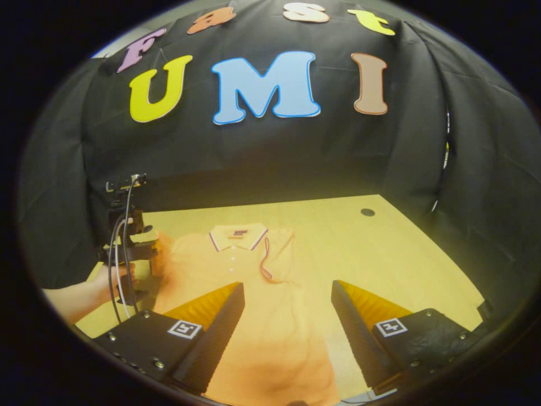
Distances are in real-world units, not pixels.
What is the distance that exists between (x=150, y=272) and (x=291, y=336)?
40.5 cm

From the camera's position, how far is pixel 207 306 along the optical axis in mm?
98

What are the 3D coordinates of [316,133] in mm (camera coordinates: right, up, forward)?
(148, 264, 546)

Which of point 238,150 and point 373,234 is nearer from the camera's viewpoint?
point 373,234

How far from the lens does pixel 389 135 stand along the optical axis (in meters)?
0.535

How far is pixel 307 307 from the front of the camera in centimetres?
29.5

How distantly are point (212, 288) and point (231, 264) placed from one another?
8.9 centimetres

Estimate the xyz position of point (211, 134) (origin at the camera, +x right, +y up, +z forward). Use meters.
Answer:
(-0.204, 0.262, 0.549)

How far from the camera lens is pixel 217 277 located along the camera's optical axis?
1.260ft

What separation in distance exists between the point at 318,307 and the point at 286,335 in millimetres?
94

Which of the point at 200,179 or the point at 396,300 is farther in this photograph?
the point at 200,179

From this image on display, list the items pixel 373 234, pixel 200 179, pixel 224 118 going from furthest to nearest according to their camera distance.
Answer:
pixel 200 179
pixel 224 118
pixel 373 234

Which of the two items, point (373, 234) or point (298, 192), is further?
point (298, 192)

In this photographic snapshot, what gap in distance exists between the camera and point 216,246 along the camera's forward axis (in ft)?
1.587

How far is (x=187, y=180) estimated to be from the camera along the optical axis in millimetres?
641

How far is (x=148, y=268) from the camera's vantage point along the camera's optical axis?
399mm

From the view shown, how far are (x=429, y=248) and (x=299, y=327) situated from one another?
0.443 meters

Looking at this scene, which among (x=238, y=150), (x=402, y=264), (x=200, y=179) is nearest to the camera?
(x=402, y=264)

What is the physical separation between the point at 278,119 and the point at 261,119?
54mm

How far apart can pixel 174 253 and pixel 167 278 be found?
0.103 meters

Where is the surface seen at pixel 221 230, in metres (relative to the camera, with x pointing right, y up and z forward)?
(-0.155, -0.098, 0.544)

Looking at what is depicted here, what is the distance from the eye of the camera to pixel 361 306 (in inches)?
3.51

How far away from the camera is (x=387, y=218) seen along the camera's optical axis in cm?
53.3
